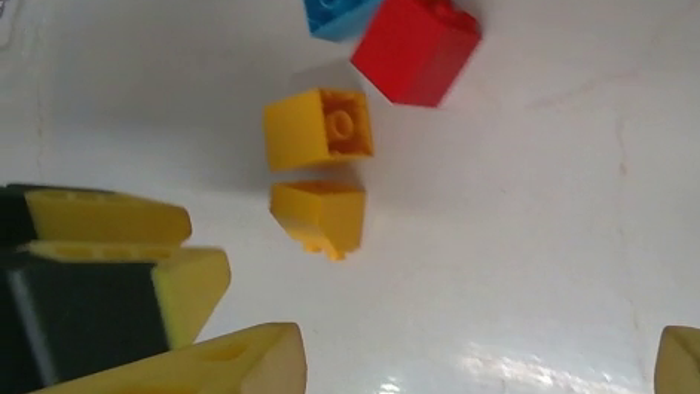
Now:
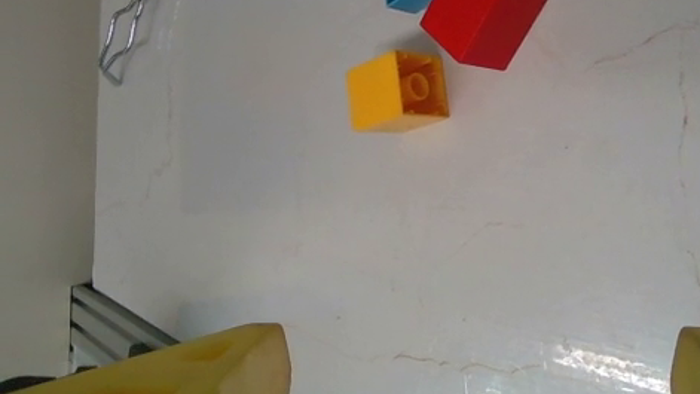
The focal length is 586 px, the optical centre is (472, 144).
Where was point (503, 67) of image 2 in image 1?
[436, 105]
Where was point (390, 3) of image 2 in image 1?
[313, 32]
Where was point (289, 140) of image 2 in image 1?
[191, 169]
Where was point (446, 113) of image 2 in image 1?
[371, 152]
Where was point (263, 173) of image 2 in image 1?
hidden
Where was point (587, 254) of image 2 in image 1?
[525, 298]
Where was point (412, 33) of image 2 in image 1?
[335, 65]
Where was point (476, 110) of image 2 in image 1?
[406, 148]
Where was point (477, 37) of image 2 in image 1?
[413, 79]
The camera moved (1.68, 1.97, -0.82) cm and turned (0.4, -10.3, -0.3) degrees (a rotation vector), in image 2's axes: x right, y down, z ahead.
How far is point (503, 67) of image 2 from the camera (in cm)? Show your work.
Match in image 1: (436, 105)
Lens distortion: small
Without the rotation = (436, 105) rotated by (-0.4, 10.3, 0.3) degrees = (542, 109)
Disparity in y = 109 − 67 = 42 px
Pixels from centre = 109 − 144 = -35 px
Depth = (focal length × move down − pixels from centre × move ahead) ÷ disparity = (586 × 1.97 − (-35) × (-0.82)) ÷ 42 = (1154.42 − 28.7) ÷ 42 = 1125.72 ÷ 42 = 26.8 cm
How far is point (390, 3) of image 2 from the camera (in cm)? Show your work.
Match in image 1: (313, 32)
Lens distortion: small
Without the rotation = (313, 32) rotated by (-0.4, 10.3, 0.3) degrees = (423, 39)
Disparity in y = 39 − 3 = 36 px
Pixels from centre = 39 − 144 = -105 px
Depth = (focal length × move down − pixels from centre × move ahead) ÷ disparity = (586 × 1.97 − (-105) × (-0.82)) ÷ 36 = (1154.42 − 86.1) ÷ 36 = 1068.32 ÷ 36 = 29.7 cm
